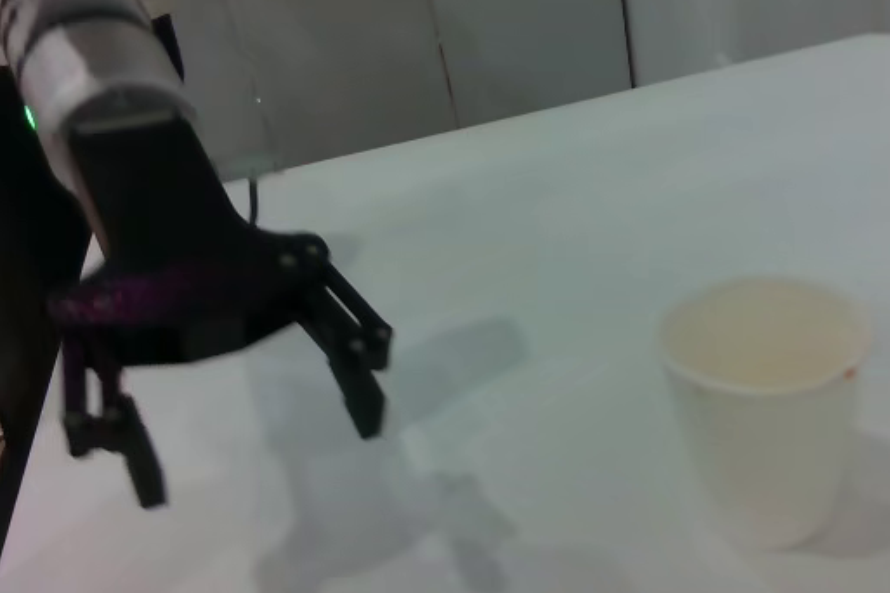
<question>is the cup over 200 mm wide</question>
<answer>No</answer>
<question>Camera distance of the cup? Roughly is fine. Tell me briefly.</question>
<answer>Roughly 355 mm.</answer>
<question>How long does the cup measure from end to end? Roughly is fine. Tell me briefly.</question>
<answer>Somewhere around 101 mm.</answer>
